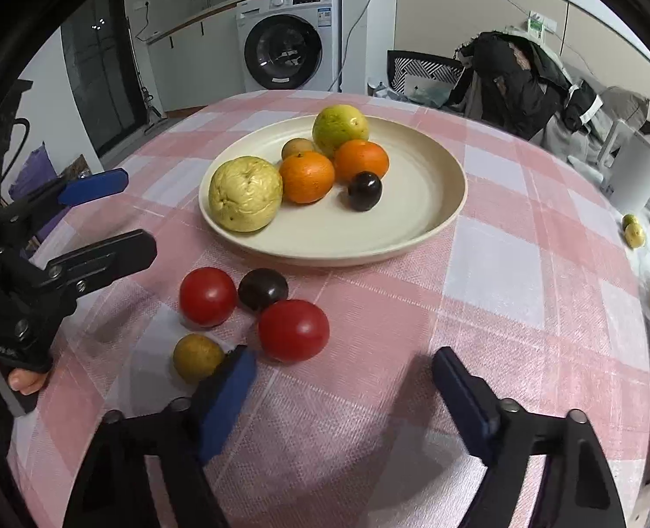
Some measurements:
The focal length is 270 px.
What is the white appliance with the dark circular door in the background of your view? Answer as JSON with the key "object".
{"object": "washing machine"}
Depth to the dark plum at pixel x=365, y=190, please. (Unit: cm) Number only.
17.3
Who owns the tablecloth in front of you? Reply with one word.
Unknown
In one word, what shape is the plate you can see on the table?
Round
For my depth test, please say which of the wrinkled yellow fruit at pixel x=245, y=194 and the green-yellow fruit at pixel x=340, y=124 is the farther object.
green-yellow fruit
